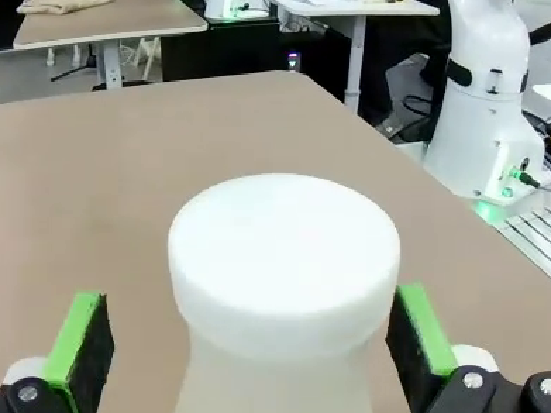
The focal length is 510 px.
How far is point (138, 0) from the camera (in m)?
1.89
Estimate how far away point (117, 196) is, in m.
0.44
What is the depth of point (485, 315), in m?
0.31
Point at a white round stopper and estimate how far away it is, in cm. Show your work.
Pixel: (283, 261)
Opposite edges: (171, 267), (398, 267)
Span in the image = 398 - 171 = 227 px
True span ≈ 4.7 cm
Depth = focal length · true span / span in the image = 510 · 4.7 / 227 = 10.6 cm
